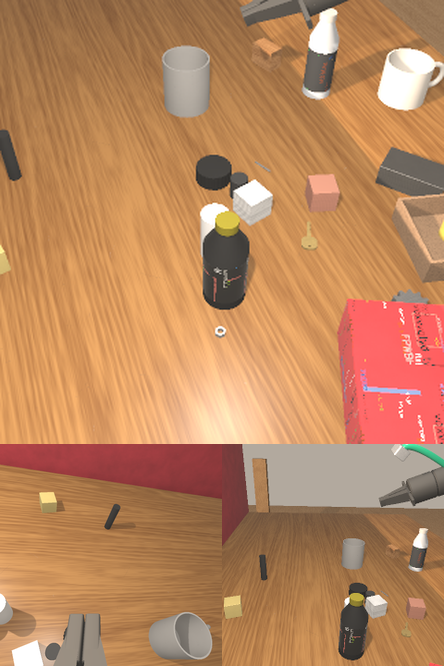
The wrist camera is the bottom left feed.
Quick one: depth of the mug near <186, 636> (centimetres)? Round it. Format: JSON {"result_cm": 43}
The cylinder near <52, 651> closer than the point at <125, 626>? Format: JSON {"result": true}
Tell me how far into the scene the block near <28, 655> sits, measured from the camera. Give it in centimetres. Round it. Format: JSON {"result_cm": 30}
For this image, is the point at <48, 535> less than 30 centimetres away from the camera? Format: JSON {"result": false}
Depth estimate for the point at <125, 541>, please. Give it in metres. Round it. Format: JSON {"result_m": 0.56}
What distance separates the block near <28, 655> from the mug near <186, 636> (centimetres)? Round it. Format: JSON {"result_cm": 35}
